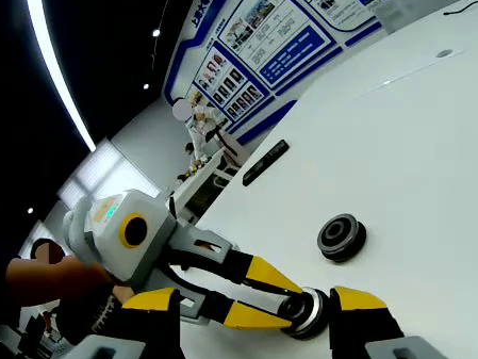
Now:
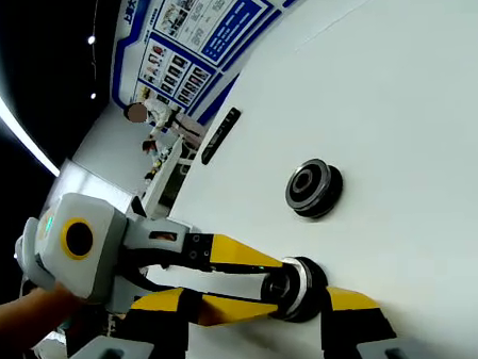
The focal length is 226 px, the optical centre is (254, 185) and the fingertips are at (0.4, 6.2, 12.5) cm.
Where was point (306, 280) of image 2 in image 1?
[318, 307]
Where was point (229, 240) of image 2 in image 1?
[265, 263]
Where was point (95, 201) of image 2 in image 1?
[155, 202]
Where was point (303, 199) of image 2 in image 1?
[332, 245]
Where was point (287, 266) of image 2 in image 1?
[306, 294]
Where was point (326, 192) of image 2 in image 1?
[351, 243]
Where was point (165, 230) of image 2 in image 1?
[210, 241]
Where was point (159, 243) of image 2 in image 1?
[202, 251]
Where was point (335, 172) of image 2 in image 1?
[362, 228]
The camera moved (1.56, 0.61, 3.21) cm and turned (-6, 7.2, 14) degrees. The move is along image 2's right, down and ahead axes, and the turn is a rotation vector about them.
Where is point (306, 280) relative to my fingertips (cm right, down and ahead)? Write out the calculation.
Match in image 1: (318, 307)
Lens distortion: too large to triangulate
Depth by eye ~ 12.0 cm
Right of the camera ~ 3.0 cm
Down from the camera ~ 5.4 cm
Offset = (right, down, depth) - fingertips = (3.0, 5.4, 12.0) - (0.4, 6.2, 12.5) = (2.6, -0.8, -0.5) cm
Would closing now pinch that exact spot? maybe
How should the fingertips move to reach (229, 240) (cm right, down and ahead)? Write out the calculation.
Match in image 1: (265, 263)
Lens distortion: too large to triangulate
Depth by eye ~ 14.3 cm
Right of the camera = (x - centre x) * depth / focal length = (229 - 254) * 14.3 / 226 = -1.6 cm
Down from the camera = (y - centre y) * depth / focal length = (240 - 185) * 14.3 / 226 = 3.5 cm
Offset = (right, down, depth) - fingertips = (-1.6, 3.5, 14.3) - (0.4, 6.2, 12.5) = (-2.0, -2.7, 1.8) cm
Would closing now pinch that exact spot? no
